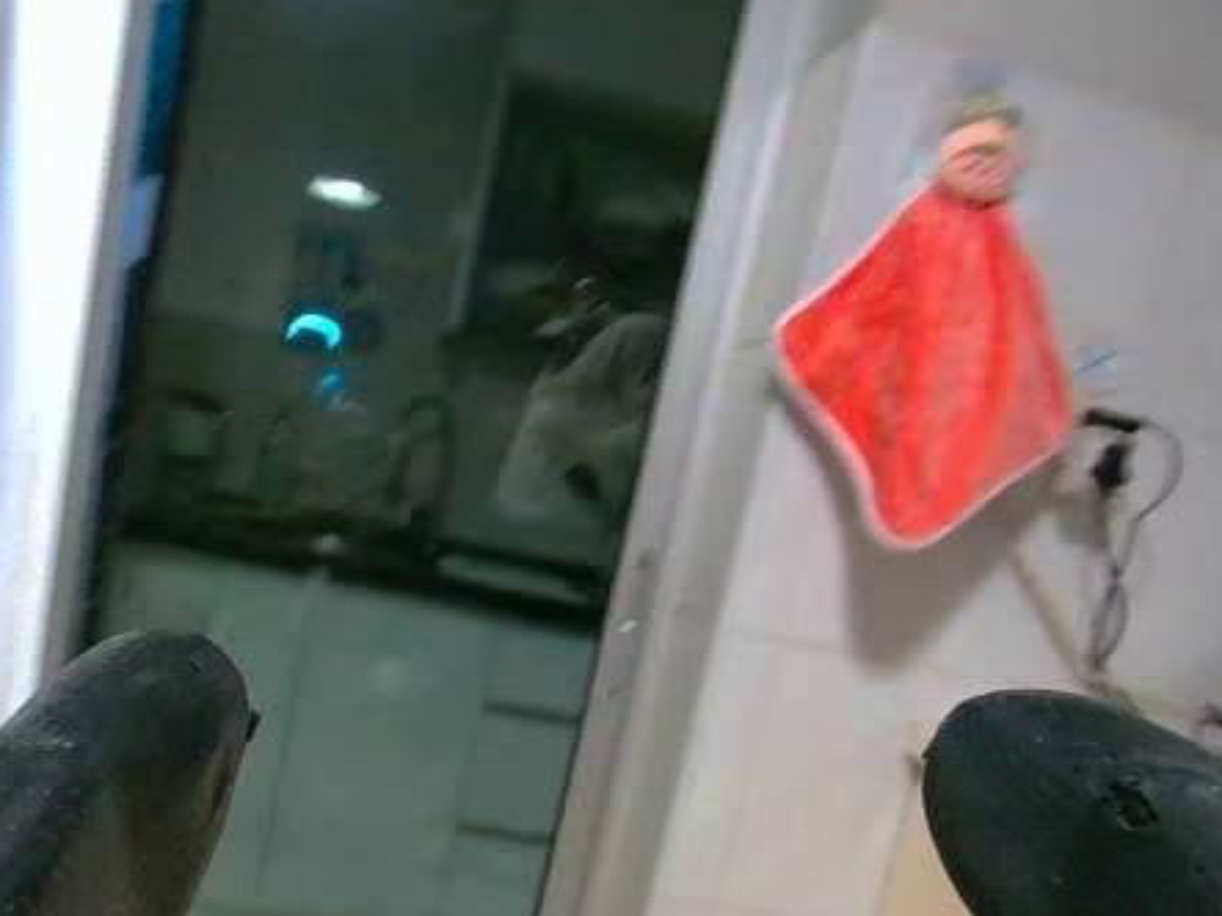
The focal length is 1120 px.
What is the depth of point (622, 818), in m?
1.005
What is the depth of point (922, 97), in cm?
91.9
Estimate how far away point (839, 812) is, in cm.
97.6
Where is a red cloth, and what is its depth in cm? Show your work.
Location: (939, 354)
Endpoints: (884, 224), (1028, 473)
Span in pixels = √((1028 − 884)² + (473 − 224)²) = 288 px
Physical span ≈ 23.8 cm
Depth = focal length × physical span ÷ span in pixels = 1120 × 23.8 ÷ 288 = 92.6 cm
